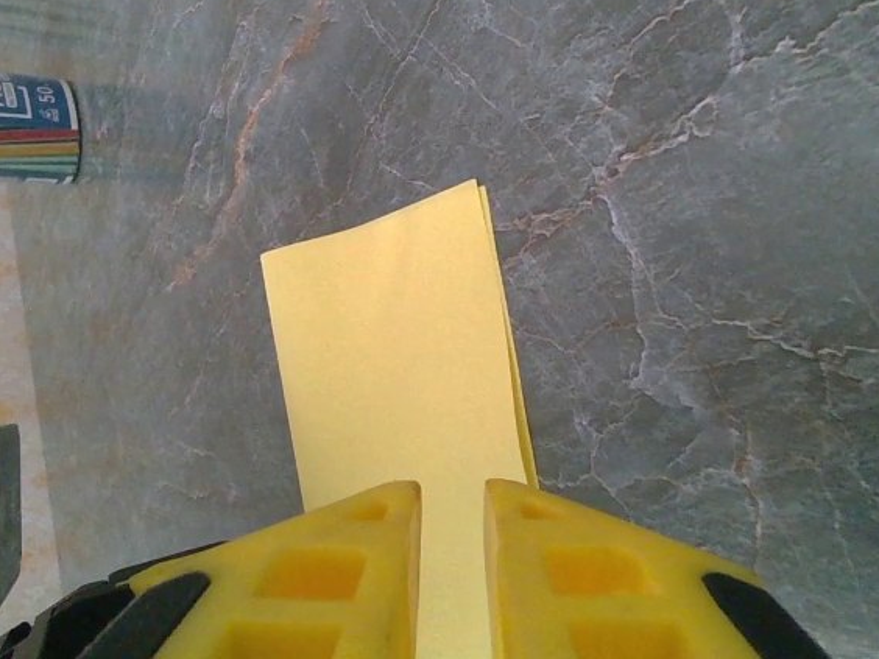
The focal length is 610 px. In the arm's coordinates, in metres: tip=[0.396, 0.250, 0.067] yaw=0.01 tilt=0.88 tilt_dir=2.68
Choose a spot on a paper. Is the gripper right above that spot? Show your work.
Paper: pixel (391, 363)
Where the gripper would land: (621, 435)
Error right in the image ~ -0.072 m
Error up in the image ~ 0.004 m
Image right, in the arm's axes = (cos(yaw), sin(yaw)) = (cos(0.01), sin(0.01)) = (1.000, 0.010)
Image up, in the arm's axes = (-sin(yaw), cos(yaw)) = (-0.010, 1.000)
Move = error right * image right + error up * image up = -0.072 * (1.000, 0.010) + 0.004 * (-0.010, 1.000) = (-0.072, 0.003) m
New position = tip + move = (0.396, 0.250) + (-0.072, 0.003) = (0.324, 0.253) m
Distance to move = sqrt((-0.072)**2 + 0.003**2) = 0.072 m
Lined up (within 0.02 m)? 0.072 >= 0.02, so no
